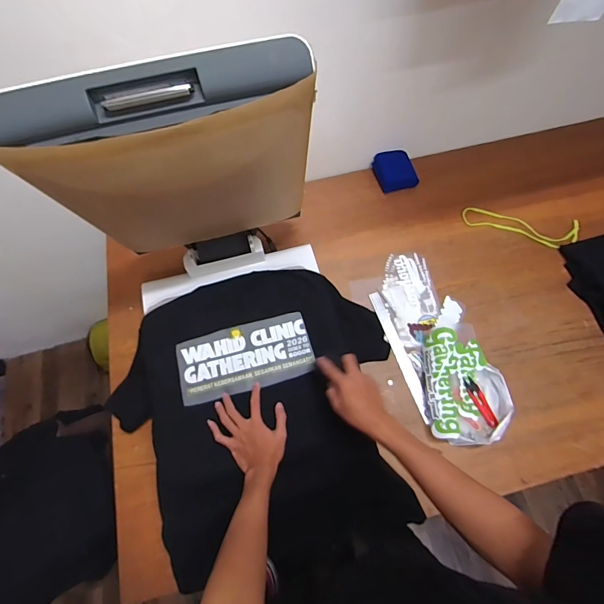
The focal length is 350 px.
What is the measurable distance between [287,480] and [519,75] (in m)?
1.142

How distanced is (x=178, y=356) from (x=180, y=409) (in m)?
0.109

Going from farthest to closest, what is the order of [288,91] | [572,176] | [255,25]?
[572,176]
[255,25]
[288,91]

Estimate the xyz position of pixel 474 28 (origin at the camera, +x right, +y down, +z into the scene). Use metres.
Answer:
(0.400, -0.635, 0.824)

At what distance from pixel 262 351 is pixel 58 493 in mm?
703

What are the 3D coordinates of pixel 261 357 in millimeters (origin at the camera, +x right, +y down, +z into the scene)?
(-85, 118, 748)

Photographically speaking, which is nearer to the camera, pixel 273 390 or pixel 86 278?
pixel 273 390

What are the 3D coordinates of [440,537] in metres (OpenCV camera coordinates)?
(0.282, 0.481, 0.724)

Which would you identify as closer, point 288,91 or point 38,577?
point 288,91

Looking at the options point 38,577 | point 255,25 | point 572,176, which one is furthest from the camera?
point 572,176

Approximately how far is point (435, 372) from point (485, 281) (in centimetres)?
31.2

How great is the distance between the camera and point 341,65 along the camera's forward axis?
79.2 cm

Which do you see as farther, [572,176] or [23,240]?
[23,240]

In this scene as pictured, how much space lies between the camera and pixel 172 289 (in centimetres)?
84.6

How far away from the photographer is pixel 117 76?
414 mm

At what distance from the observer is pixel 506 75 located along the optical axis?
3.028 ft

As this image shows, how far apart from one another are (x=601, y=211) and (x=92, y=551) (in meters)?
1.693

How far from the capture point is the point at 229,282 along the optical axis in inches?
30.91

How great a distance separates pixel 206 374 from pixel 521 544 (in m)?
0.576

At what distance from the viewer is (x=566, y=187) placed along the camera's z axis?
3.455ft

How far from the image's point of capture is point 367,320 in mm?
881

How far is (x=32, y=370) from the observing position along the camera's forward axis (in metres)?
1.626

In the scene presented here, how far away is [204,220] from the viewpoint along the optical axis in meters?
0.793
